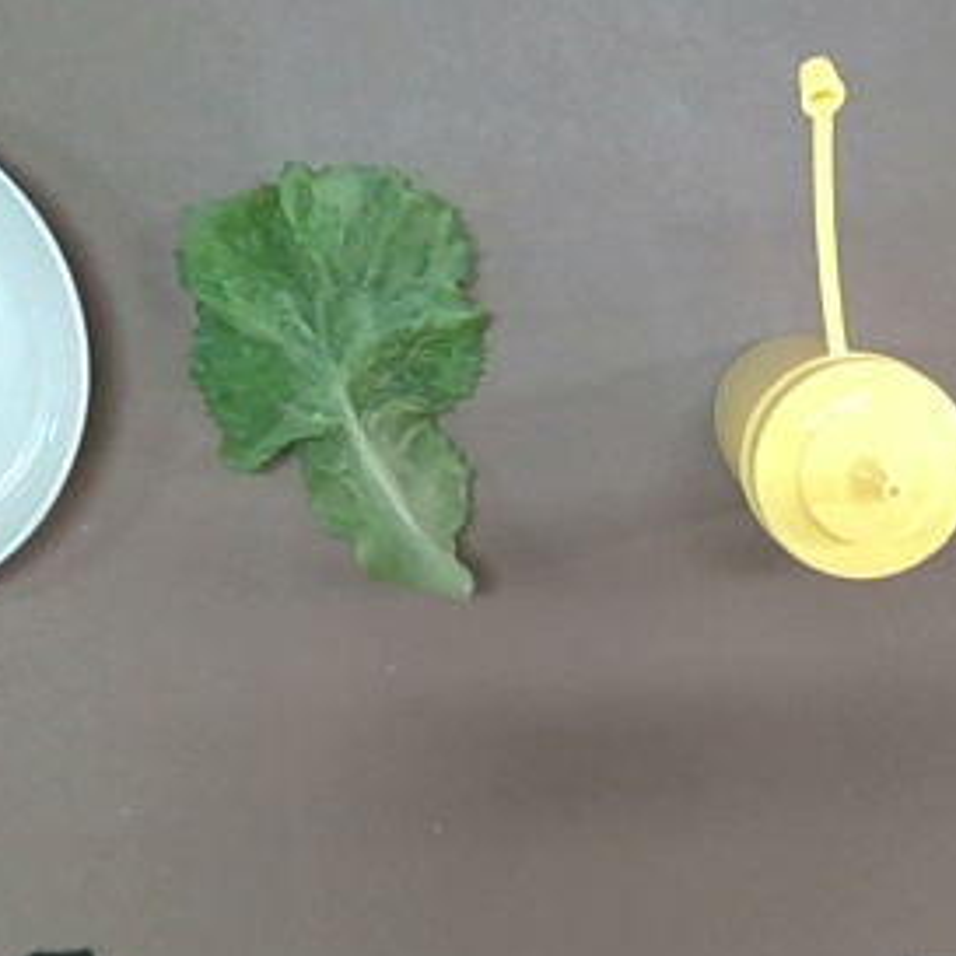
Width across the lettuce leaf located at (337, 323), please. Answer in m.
0.112 m
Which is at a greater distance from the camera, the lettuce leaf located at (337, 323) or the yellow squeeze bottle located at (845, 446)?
the lettuce leaf
